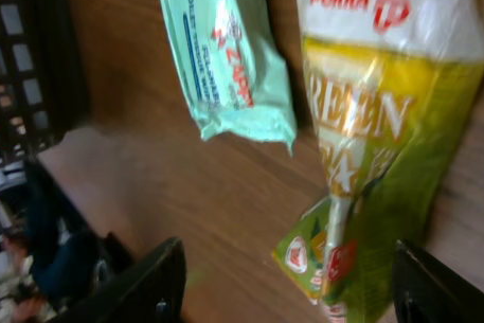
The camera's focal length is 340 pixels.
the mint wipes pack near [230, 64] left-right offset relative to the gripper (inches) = 1 to the left
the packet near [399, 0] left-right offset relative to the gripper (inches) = 1 to the right
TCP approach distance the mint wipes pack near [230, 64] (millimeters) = 88
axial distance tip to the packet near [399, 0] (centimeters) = 2
